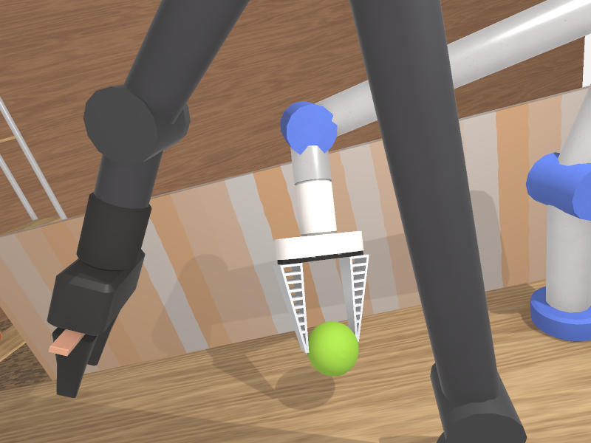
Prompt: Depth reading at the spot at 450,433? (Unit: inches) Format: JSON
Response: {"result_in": 11.2}

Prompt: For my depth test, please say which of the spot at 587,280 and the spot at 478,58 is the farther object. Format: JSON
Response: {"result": "spot at 587,280"}

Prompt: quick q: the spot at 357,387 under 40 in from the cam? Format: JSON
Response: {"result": true}

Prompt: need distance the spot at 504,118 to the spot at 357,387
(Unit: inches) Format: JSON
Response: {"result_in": 26.4}

